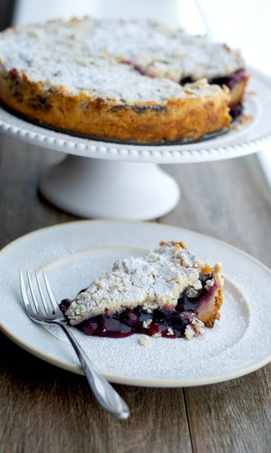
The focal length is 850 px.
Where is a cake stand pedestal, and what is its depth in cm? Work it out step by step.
Position in the image: (109, 188)
Opposite edges: (40, 182), (178, 195)
Size in pixels = √((178 − 40)² + (195 − 182)²) = 139 px
Actual size ≈ 14.0 cm
Distance = focal length × actual size ÷ size in pixels = 850 × 14.0 ÷ 139 = 85.6 cm
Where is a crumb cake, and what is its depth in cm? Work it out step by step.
Position in the image: (150, 296)
Opposite edges: (63, 312), (222, 284)
Size in pixels = √((222 − 63)² + (312 − 284)²) = 161 px
Actual size ≈ 11.7 cm
Distance = focal length × actual size ÷ size in pixels = 850 × 11.7 ÷ 161 = 61.8 cm
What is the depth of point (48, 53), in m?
0.851
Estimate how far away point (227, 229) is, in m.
0.851
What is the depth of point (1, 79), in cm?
79.9
